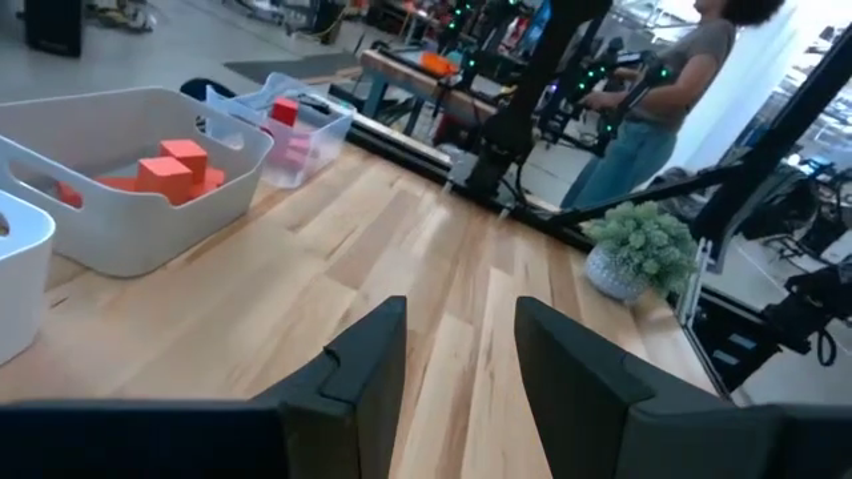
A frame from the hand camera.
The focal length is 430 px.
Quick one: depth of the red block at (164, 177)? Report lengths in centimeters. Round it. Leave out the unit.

34

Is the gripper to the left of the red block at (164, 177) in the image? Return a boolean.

false

